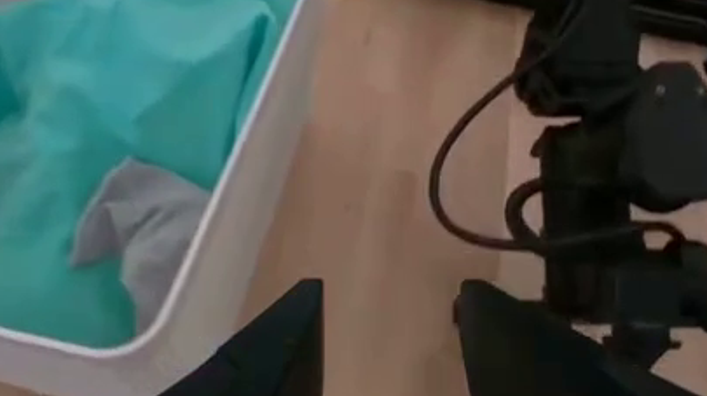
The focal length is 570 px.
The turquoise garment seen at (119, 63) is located 358 millimetres from the end effector's fingertips.
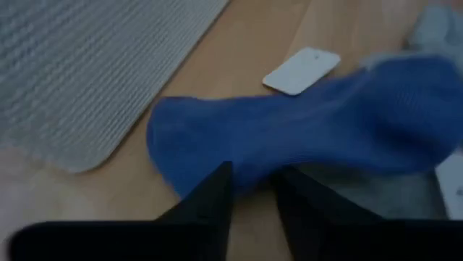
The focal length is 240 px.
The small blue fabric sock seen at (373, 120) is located 57 millimetres from the end effector's fingertips.
